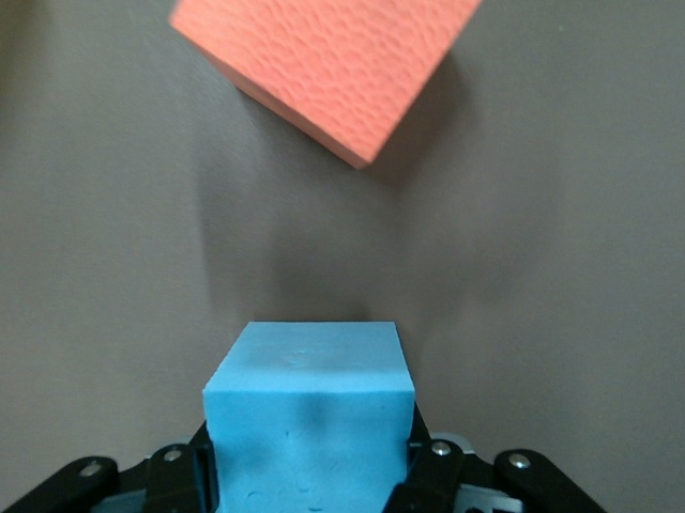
Input: how far away is pixel (495, 271) from the camera in this shot
Report lengths in millimeters.
Output: 176mm
Input: What is the depth value of pixel (614, 352) (millimeters)?
Output: 184mm
Input: Give the depth of pixel (634, 228) relative to the camera. Report lengths in millimeters.
Output: 172mm
Input: Tell me if pixel (663, 145) is nearer to the camera than 400mm. Answer yes or no.
Output: yes
Input: Report the point-to-point distance between pixel (335, 394) and pixel (256, 185). Report lengths in millimeters.
Output: 93mm
Input: What's the depth to pixel (576, 347) (millimeters)?
Output: 183mm
Input: please estimate depth for pixel (335, 394)
Report lengths in millimeters.
Output: 113mm
